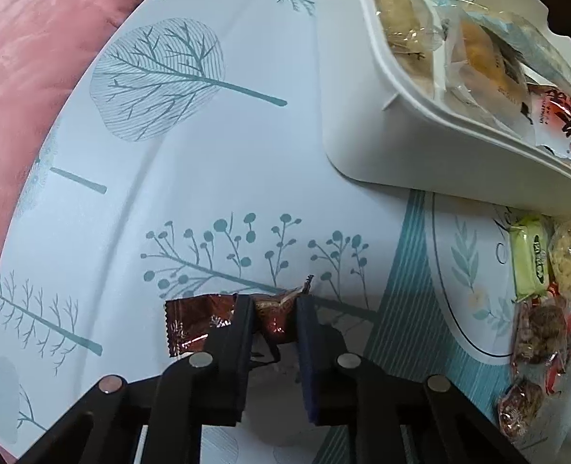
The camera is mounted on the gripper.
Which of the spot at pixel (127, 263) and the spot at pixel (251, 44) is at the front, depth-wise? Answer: the spot at pixel (127, 263)
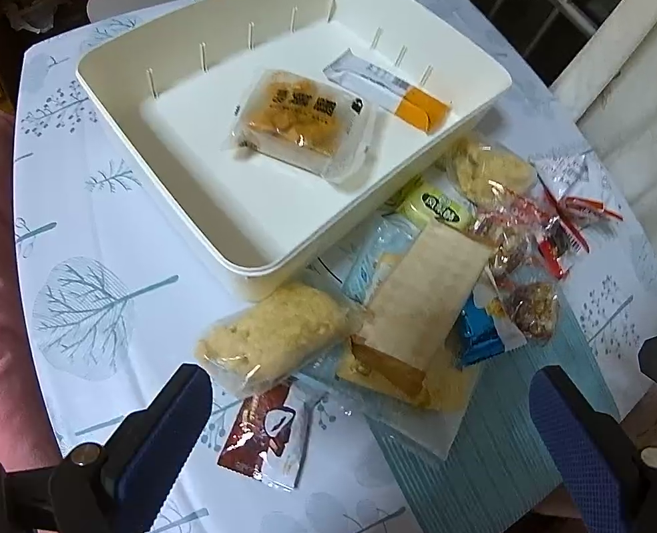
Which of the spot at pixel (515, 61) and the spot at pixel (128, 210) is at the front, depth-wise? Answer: the spot at pixel (128, 210)
